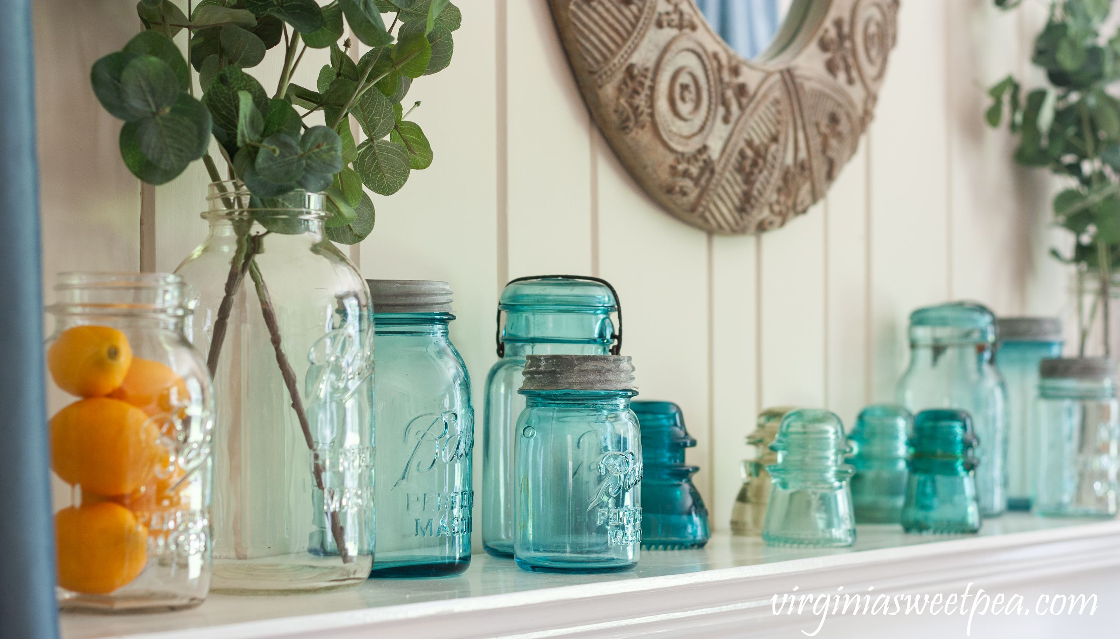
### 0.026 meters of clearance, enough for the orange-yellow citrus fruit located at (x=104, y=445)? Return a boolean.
False

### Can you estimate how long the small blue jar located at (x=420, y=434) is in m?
~0.189 meters.

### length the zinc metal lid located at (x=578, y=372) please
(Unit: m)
~0.069 meters.

